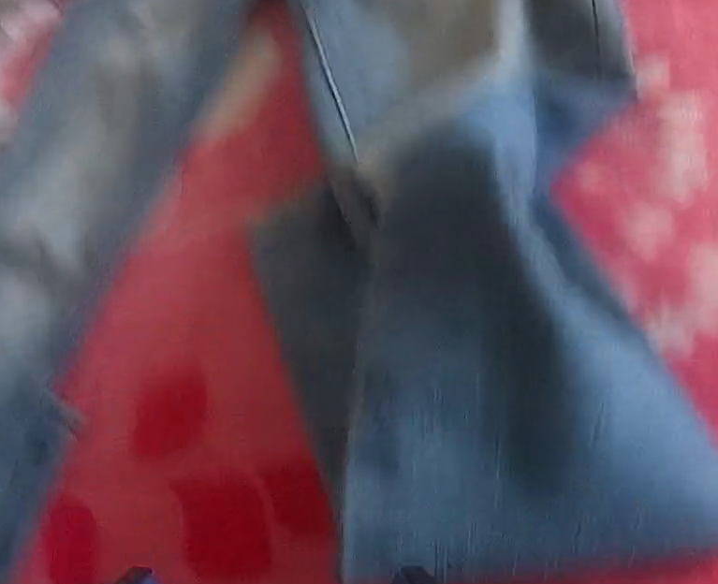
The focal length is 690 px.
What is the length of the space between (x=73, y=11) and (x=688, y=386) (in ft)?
1.695

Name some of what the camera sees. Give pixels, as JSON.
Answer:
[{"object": "faded blue denim jeans", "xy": [470, 337]}]

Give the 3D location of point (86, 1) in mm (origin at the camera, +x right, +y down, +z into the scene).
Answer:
(-213, -247, 504)

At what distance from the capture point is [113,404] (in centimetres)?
31.5

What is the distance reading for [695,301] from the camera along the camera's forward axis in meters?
0.237

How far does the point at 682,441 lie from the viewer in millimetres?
192

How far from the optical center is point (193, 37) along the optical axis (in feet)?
1.355

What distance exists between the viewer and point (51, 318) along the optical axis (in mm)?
351

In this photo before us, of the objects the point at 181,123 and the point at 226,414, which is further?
the point at 181,123

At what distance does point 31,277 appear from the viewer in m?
0.371

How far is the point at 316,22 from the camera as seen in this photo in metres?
0.375

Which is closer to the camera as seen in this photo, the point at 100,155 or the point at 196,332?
the point at 196,332

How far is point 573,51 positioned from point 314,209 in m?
0.144

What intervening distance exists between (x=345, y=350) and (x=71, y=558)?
0.156 meters

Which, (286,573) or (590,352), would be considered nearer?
(590,352)

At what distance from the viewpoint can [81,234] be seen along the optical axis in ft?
1.233

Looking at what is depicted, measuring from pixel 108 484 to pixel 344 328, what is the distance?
129 millimetres

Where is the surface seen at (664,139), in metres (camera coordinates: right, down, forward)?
(0.134, -0.070, 0.280)
